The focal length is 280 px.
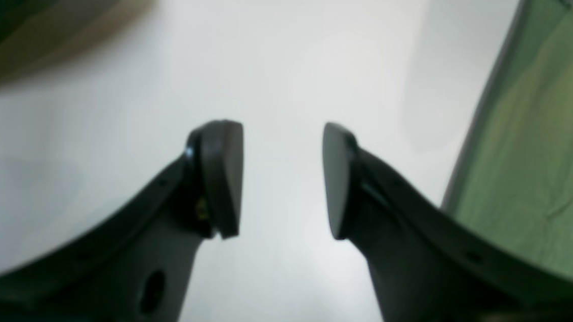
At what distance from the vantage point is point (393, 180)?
8.1 centimetres

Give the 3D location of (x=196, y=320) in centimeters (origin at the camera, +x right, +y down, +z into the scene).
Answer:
(-7.6, 13.3, 22.9)

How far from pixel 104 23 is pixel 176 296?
0.207m

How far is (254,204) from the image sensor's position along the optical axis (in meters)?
0.238

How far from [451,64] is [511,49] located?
0.259 ft

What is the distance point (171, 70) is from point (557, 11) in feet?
1.372

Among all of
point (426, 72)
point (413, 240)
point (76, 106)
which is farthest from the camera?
point (426, 72)

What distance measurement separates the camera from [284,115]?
9.48 inches

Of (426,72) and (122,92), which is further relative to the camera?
(426,72)

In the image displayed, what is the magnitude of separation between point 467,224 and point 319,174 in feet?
0.572

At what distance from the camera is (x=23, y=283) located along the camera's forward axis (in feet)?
0.151

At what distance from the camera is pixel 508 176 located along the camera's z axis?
30.6 centimetres

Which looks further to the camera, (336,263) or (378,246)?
(336,263)

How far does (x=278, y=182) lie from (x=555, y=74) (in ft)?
1.121

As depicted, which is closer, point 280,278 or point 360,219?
point 360,219

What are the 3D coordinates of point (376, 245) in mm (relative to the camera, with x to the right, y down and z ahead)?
(26, 24, 80)

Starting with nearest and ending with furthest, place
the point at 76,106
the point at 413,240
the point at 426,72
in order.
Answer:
the point at 413,240
the point at 76,106
the point at 426,72

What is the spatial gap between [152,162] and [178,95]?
5.6cm

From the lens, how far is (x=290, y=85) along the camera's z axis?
0.791 feet

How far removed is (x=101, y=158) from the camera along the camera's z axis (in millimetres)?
202

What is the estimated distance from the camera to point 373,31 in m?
0.260

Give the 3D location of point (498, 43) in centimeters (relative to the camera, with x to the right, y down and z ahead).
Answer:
(22.8, -12.6, 30.0)

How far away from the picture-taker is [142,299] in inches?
2.56
